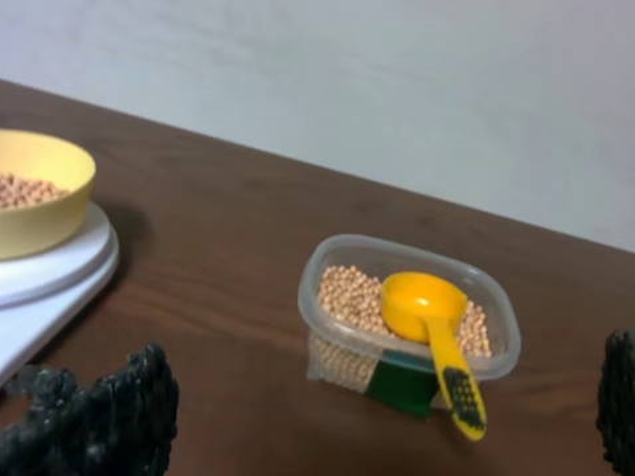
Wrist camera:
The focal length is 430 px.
- What's the sideways correction so the jaws line up with the scale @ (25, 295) (inches)?
- Left by 9.0in
- Gripper aimed at the yellow measuring spoon, within 2in? Reply YES or NO.
- NO
- teleop check: sideways distance from claw to the bowl @ (7, 233) (inches)?
- Left by 9.0in
